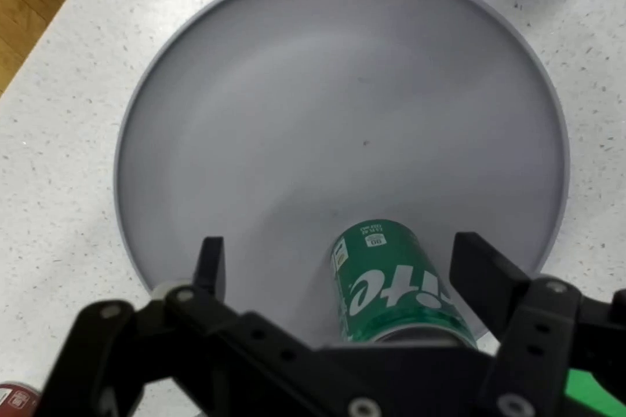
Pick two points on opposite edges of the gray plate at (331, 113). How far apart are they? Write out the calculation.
Actual size ≈ 26.1 cm
Opposite edges: (116, 172), (567, 172)
Size in the image = 567 - 116 = 451 px
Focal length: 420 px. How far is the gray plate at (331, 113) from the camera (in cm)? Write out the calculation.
Depth = focal length * actual size / size in the image = 420 * 26.1 / 451 = 24.3 cm
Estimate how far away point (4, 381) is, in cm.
34.2
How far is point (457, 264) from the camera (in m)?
0.16
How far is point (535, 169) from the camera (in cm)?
24.5
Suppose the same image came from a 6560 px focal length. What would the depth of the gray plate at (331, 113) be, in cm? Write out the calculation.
Depth = focal length * actual size / size in the image = 6560 * 26.1 / 451 = 379.6 cm
